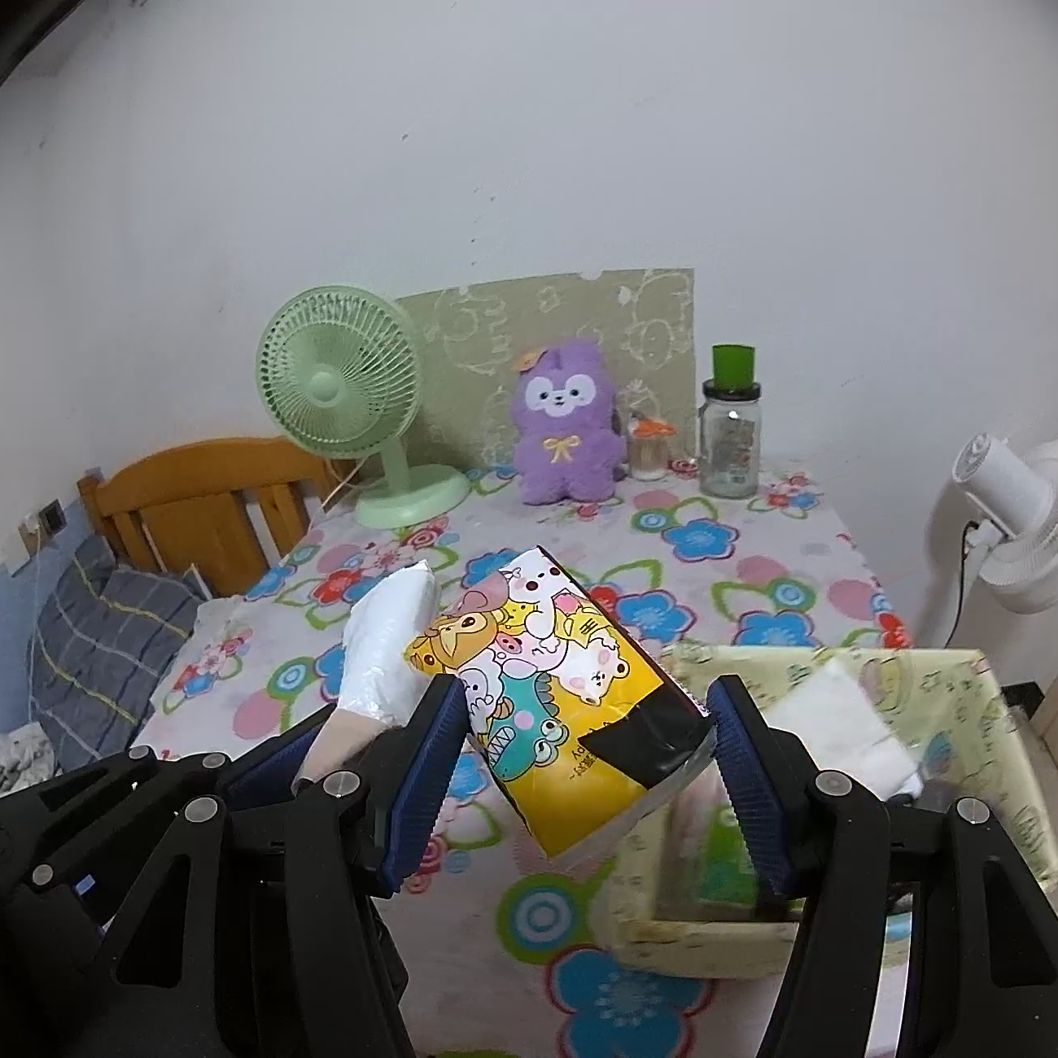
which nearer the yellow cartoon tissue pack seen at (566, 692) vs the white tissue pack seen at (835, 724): yellow cartoon tissue pack
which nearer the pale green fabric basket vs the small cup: pale green fabric basket
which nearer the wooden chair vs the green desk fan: green desk fan
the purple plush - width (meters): 0.126
